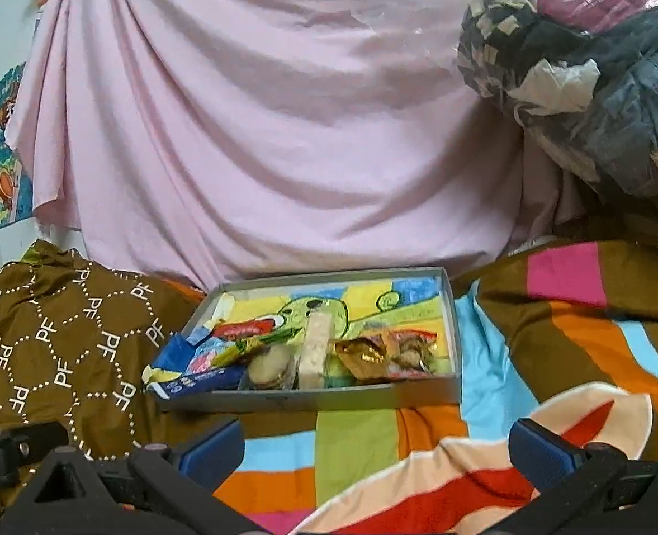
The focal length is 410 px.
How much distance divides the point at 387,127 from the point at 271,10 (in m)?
0.294

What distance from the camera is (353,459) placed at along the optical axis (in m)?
0.334

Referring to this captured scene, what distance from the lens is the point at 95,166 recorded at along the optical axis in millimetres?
611

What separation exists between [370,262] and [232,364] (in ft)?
0.849

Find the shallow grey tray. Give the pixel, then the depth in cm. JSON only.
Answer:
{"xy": [452, 320], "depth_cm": 44.7}

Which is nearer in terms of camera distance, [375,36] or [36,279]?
[36,279]

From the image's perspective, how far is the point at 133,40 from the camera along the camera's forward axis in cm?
60.2

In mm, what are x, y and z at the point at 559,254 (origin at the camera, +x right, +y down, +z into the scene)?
(257, -21, 416)

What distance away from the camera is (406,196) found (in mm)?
600

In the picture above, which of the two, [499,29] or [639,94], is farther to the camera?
[499,29]

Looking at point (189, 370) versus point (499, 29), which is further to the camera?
point (189, 370)

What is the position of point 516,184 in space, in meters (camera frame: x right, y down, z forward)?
(0.292, -0.139, 0.603)

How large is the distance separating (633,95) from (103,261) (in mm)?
753

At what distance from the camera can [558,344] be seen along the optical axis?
0.349 meters

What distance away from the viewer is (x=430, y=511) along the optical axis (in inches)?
10.99

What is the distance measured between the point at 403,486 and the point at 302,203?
429mm

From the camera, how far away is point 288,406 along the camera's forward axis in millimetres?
390

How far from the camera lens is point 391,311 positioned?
1.760 ft
